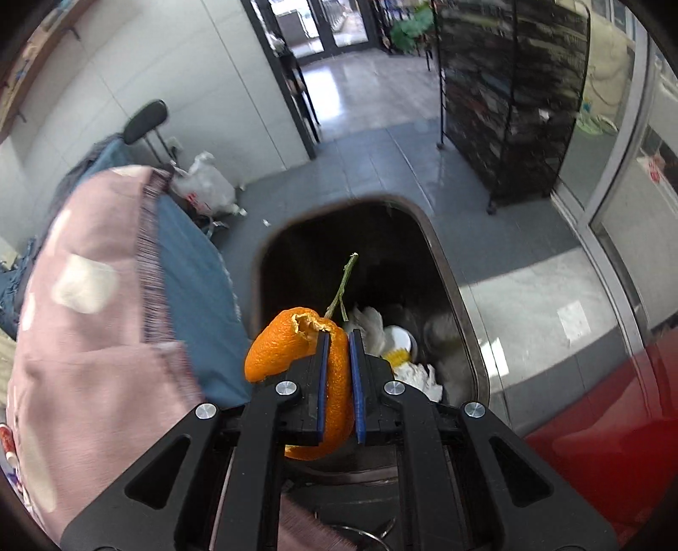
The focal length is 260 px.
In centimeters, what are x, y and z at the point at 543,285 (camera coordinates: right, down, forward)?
(69.0, 3.7, 69.0)

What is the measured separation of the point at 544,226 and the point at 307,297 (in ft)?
3.157

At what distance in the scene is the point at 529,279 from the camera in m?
0.715

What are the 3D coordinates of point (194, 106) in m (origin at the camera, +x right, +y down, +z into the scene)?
(-0.686, -0.785, 0.889)

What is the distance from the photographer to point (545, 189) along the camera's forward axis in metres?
0.782

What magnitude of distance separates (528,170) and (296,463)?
1.047 meters

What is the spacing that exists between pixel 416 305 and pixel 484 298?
15.64 inches

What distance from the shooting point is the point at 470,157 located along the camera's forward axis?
36.56 inches

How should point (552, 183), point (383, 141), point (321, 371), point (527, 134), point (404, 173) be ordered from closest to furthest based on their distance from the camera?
1. point (321, 371)
2. point (527, 134)
3. point (552, 183)
4. point (404, 173)
5. point (383, 141)

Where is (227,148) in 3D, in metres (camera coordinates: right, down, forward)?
(-0.584, -0.645, 1.140)

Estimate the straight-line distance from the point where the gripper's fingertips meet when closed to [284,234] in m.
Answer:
0.229

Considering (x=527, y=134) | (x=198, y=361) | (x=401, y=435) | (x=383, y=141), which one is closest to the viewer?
(x=401, y=435)

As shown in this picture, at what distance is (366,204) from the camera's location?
0.314 meters

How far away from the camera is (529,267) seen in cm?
73.3

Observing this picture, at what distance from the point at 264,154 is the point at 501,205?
3.783 feet

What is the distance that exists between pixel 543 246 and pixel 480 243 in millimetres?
268

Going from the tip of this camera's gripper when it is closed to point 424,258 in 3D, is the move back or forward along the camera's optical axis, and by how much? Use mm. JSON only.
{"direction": "forward", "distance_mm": 158}

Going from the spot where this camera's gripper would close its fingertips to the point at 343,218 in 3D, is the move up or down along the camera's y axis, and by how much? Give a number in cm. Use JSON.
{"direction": "up", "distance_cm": 10.8}

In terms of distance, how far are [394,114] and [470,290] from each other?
4.940ft

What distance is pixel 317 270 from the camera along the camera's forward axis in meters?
0.397

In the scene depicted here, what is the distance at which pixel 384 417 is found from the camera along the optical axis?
0.067 m

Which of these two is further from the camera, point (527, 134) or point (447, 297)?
point (527, 134)

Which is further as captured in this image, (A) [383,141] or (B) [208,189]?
(A) [383,141]

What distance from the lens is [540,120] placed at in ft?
1.705

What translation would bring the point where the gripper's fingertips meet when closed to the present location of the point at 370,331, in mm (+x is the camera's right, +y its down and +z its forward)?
(53, 68, 341)

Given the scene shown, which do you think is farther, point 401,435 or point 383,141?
point 383,141

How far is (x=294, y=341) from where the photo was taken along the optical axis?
0.121m
